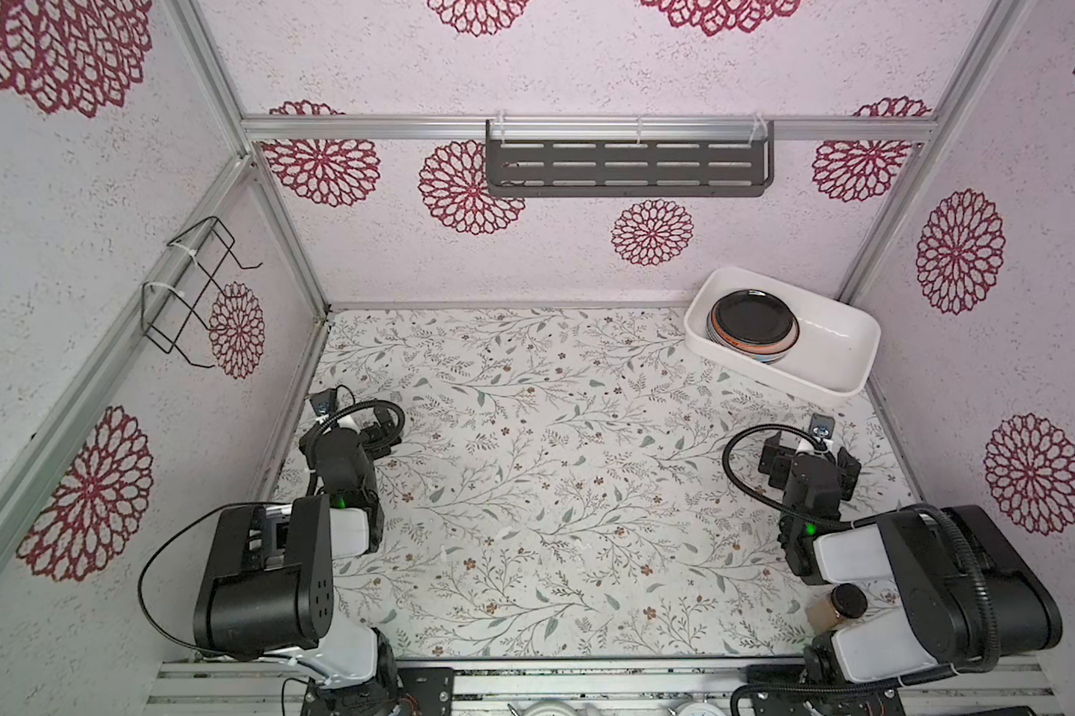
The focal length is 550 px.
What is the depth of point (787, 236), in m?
1.17
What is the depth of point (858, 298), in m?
1.24
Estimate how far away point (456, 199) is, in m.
1.08
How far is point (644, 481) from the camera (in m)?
0.97
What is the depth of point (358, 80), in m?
0.90
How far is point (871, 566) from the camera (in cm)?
58.9
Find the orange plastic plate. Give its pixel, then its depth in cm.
(793, 334), 111.9 cm
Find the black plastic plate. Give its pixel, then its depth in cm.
(753, 315), 113.9 cm
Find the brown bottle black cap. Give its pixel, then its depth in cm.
(850, 602), 73.5 cm
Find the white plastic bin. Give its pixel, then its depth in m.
(837, 349), 1.161 m
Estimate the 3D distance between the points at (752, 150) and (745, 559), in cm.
68.8
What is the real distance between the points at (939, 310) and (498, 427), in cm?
82.8
